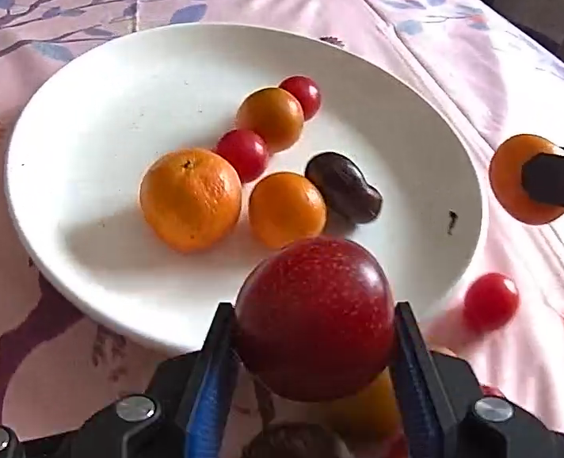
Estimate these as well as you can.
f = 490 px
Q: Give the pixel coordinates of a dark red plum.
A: (x=316, y=318)
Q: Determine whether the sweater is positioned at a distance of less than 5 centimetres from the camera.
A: sweater not found
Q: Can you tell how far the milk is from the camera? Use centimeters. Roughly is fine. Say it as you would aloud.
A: not in the image
